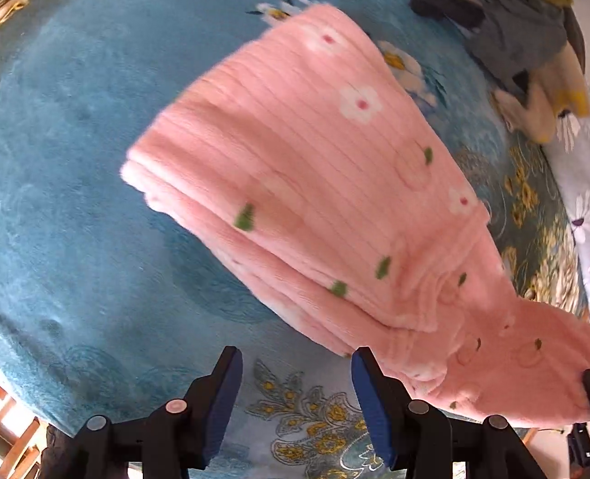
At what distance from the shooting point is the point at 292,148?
17.4 cm

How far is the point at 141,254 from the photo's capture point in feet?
0.62

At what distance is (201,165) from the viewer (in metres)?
0.16

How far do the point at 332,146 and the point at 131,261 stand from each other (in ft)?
0.55

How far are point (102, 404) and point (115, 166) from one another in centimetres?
20.8

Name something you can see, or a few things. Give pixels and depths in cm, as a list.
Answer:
- teal floral blanket (61, 186): 16.9 cm
- pink ribbed fleece garment (312, 177): 17.8 cm

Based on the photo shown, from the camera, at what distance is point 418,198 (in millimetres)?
210

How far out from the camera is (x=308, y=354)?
23.3 cm

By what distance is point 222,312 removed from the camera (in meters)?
0.21

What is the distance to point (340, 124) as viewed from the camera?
18.4 cm

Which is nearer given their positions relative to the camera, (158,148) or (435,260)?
(158,148)

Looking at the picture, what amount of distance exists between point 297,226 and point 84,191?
0.17 m

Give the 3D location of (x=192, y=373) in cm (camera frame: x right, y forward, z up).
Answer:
(-8.6, 20.2, -11.0)

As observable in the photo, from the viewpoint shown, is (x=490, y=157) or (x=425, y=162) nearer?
(x=425, y=162)

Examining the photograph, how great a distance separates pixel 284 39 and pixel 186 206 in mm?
140

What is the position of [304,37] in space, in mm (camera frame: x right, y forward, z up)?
(7, 167, 150)

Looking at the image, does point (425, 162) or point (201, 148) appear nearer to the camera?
point (201, 148)

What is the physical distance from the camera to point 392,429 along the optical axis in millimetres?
66
